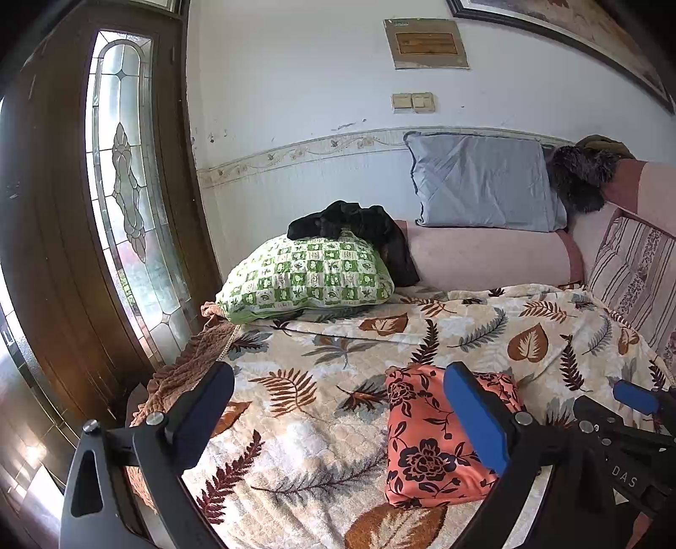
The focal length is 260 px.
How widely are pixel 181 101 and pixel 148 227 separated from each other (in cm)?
68.2

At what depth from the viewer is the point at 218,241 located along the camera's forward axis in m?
1.28

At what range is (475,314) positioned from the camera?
0.68 metres

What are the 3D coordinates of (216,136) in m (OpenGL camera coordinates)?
(-0.626, 0.797, -1.063)

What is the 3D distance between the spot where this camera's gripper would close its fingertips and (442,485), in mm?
274

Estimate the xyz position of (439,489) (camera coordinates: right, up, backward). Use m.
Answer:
(0.130, -0.251, -0.237)

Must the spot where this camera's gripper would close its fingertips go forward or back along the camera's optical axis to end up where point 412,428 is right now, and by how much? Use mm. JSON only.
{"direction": "forward", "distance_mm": 193}

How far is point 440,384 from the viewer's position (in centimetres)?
42.5

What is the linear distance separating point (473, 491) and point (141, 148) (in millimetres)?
1423

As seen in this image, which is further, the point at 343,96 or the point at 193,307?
the point at 193,307

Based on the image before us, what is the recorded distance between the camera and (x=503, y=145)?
0.73 meters

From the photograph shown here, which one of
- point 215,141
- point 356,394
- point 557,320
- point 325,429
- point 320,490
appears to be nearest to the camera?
point 320,490

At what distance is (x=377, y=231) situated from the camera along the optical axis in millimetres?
848

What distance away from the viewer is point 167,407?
1.503 feet

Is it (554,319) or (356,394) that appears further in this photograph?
(554,319)

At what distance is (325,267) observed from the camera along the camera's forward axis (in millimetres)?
737

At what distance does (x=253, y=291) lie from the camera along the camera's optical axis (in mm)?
720

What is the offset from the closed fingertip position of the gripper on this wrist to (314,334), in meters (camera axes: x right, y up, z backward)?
(-0.062, -0.087, -0.578)

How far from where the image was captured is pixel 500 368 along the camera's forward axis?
48.8cm

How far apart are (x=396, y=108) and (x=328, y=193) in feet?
1.59

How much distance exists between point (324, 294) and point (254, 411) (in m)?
0.38

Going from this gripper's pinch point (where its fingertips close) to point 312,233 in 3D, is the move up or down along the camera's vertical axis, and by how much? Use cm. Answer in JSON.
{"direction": "up", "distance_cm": 21.9}

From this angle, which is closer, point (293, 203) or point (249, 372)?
point (249, 372)

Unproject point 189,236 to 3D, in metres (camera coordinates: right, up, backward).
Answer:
(-0.712, 0.261, -1.092)

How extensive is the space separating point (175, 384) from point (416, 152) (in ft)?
3.55

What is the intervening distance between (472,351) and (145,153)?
138.0 cm

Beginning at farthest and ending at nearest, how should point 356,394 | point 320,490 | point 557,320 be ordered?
point 557,320
point 356,394
point 320,490
